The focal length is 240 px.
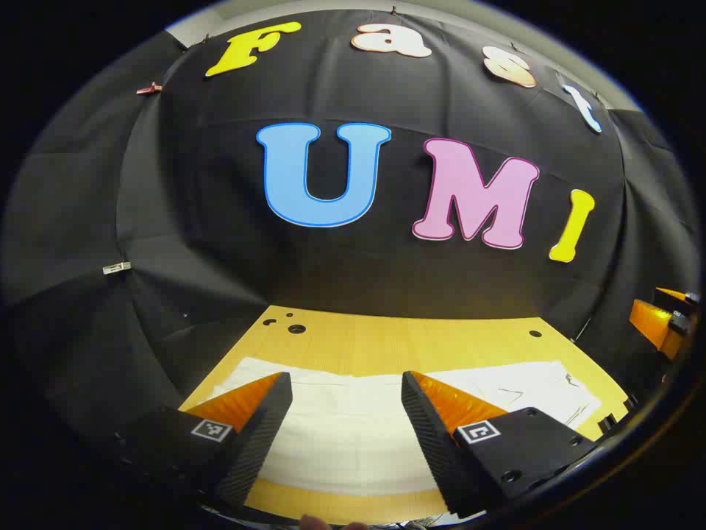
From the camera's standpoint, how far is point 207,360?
0.621 metres

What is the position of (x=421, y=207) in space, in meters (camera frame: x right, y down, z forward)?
(0.183, -0.174, 0.597)

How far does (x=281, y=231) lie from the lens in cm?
64.7

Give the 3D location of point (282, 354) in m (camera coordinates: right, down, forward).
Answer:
(-0.187, 0.271, 0.568)

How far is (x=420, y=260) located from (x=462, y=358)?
0.359 meters

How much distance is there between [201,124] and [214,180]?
222 millimetres

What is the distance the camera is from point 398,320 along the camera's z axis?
2.677 feet

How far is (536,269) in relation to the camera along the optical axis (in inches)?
26.49

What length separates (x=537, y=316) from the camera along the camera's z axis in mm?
796

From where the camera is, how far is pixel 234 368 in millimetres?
472

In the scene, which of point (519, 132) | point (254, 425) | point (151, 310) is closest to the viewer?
point (254, 425)

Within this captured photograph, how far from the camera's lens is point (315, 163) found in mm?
541

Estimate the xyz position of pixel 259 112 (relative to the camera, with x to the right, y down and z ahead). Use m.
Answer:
(-0.246, -0.462, 0.467)

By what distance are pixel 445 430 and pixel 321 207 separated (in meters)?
0.596

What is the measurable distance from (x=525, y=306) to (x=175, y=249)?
53.42 inches

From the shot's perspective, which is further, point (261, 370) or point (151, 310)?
point (151, 310)

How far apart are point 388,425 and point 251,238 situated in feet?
2.152

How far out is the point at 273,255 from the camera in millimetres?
690

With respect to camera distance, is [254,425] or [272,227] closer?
[254,425]

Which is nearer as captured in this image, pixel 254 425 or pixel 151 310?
pixel 254 425

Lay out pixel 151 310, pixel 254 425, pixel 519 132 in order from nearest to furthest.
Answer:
1. pixel 254 425
2. pixel 519 132
3. pixel 151 310

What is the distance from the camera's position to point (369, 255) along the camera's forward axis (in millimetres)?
675

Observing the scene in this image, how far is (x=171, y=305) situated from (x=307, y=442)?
72.1 centimetres
